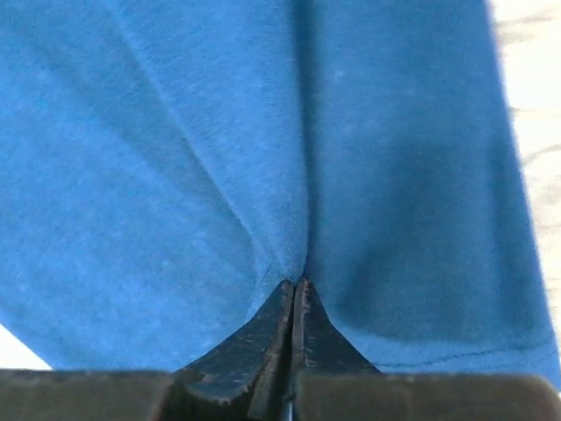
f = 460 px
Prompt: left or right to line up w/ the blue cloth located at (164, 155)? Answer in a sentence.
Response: The side of the gripper that the blue cloth located at (164, 155) is on is the left.

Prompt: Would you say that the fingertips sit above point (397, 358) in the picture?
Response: Yes.

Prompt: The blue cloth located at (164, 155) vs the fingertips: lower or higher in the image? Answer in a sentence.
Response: The blue cloth located at (164, 155) is higher in the image.

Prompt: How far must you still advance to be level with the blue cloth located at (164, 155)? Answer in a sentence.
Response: Projected onto the approach axis, the distance from the fingertips to the blue cloth located at (164, 155) comes to 1.0 inches.

